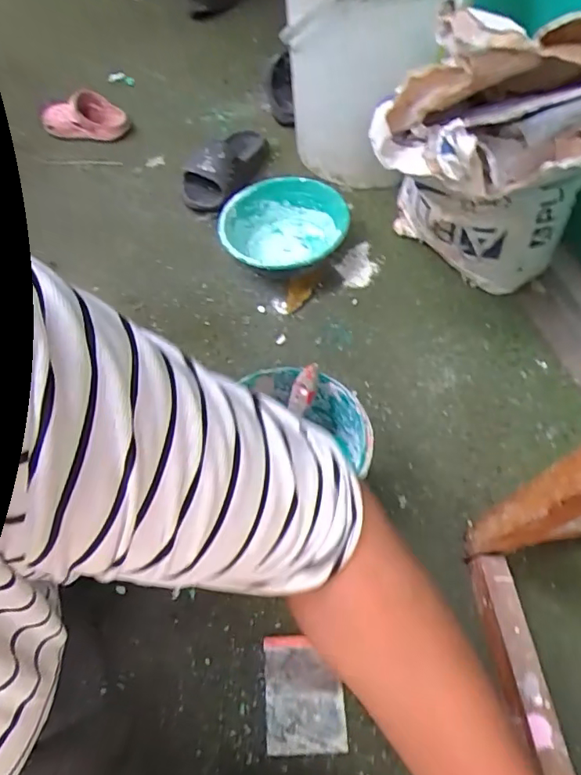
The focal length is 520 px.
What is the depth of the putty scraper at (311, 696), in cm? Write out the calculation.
Opposite edges: (301, 635), (301, 756)
Physical size ≈ 12.3 cm
Size in pixels = 756 - 635 = 121 px
Depth = focal length × physical size / size in pixels = 520 × 12.3 / 121 = 52.9 cm
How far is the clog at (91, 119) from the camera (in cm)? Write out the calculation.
Opposite edges: (41, 115), (130, 121)
Physical size ≈ 19.6 cm
Size in pixels = √((130 - 41)² + (121 - 115)²) = 89 px
Depth = focal length × physical size / size in pixels = 520 × 19.6 / 89 = 114.5 cm
